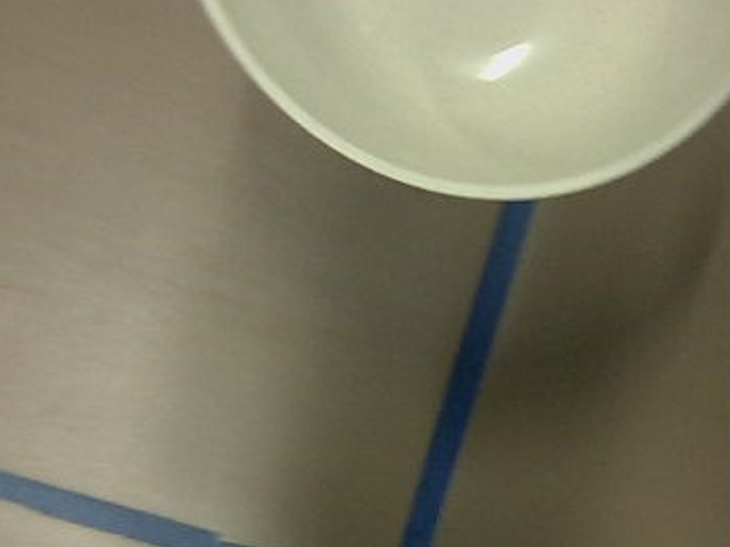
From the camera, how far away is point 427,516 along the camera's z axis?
0.313 m

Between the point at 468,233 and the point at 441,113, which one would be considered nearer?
the point at 441,113

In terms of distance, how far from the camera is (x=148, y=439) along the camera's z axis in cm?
31.5

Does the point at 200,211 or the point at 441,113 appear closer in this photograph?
the point at 441,113

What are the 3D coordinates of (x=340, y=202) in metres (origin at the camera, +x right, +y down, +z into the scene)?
(-0.008, -0.022, 0.307)

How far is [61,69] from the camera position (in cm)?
30.8

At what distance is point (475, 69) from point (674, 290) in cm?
9.6

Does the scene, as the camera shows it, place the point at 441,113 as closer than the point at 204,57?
Yes

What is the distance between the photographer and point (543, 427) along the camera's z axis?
31.0 centimetres

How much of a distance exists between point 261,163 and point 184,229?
0.104 ft

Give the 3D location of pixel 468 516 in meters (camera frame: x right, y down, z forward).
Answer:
(0.034, 0.080, 0.313)

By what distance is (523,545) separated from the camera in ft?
1.027

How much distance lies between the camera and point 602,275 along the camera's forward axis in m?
0.306

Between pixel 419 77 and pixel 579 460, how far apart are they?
13.3cm

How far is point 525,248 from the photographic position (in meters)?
0.306

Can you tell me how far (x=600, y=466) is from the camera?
12.21 inches

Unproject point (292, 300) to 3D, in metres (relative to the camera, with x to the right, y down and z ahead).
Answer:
(-0.023, 0.009, 0.310)

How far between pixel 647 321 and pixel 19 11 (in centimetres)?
21.6

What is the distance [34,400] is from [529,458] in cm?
15.9

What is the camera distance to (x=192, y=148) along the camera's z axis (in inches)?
12.12

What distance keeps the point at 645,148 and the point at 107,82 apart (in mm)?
166
